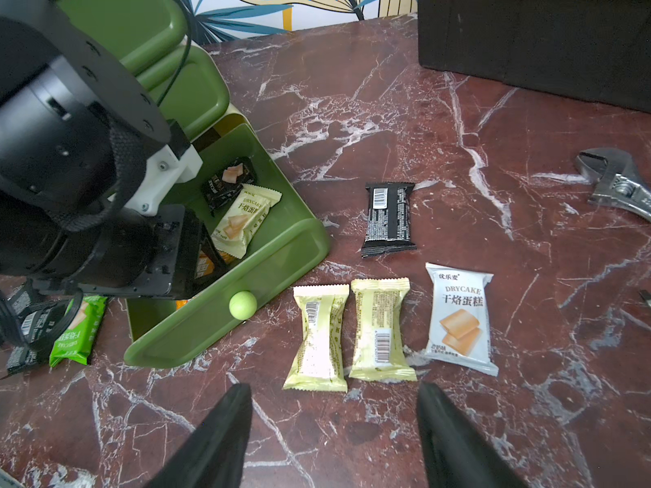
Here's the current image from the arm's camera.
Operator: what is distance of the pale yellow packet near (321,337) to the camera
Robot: 23.3 cm
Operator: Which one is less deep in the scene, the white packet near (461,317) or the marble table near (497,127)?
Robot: The white packet
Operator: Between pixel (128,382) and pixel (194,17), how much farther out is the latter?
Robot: 28.6 cm
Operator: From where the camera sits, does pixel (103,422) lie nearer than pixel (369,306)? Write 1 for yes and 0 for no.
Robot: 0
